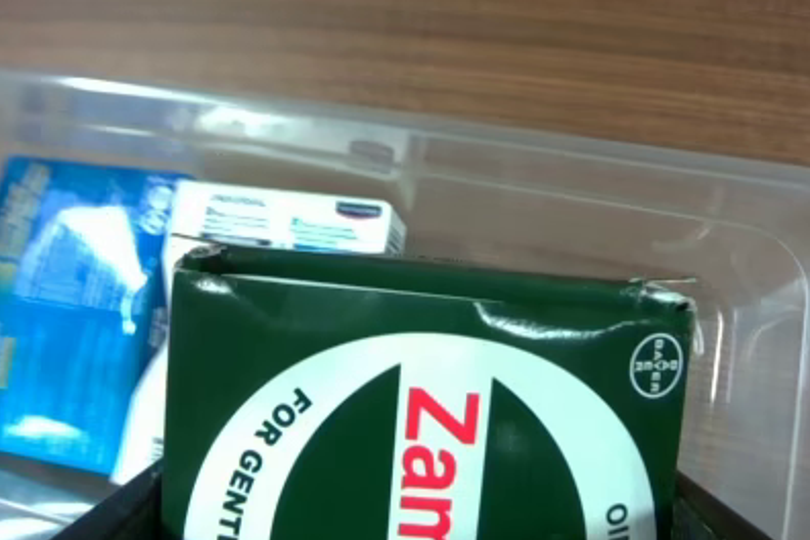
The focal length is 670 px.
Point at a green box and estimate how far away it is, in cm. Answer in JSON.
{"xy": [426, 408], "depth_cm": 7.3}
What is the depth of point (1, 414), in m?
0.235
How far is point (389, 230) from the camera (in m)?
0.227
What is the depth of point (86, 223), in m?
0.245
